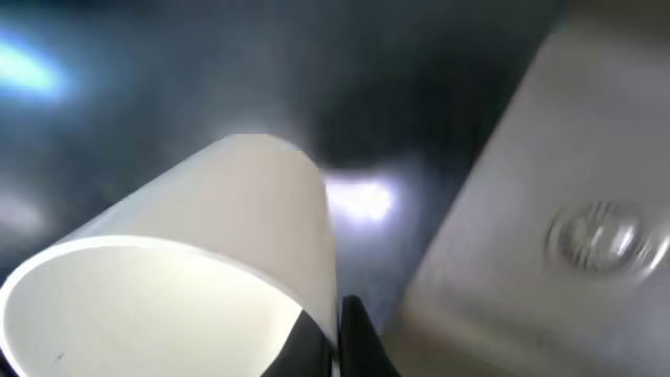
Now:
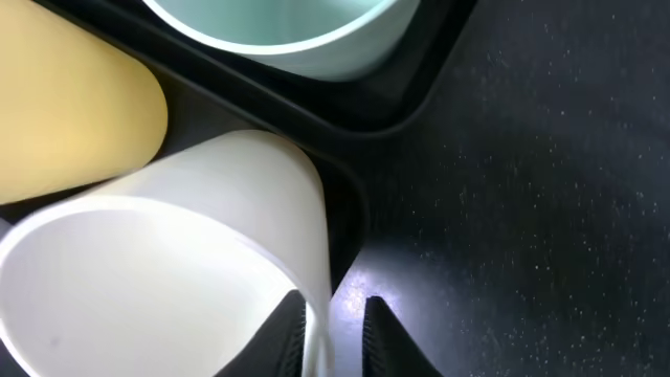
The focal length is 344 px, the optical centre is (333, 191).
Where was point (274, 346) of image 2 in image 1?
on the gripper
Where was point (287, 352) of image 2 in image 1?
on the gripper
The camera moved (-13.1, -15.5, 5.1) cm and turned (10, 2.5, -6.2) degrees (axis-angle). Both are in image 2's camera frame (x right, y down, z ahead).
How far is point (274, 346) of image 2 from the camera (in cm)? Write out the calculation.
Same point in image 1: it moves with the camera, so can't triangulate
Depth ≈ 7.0 cm
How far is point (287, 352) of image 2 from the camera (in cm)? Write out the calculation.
Same point in image 1: it moves with the camera, so can't triangulate
Depth ≈ 7.3 cm
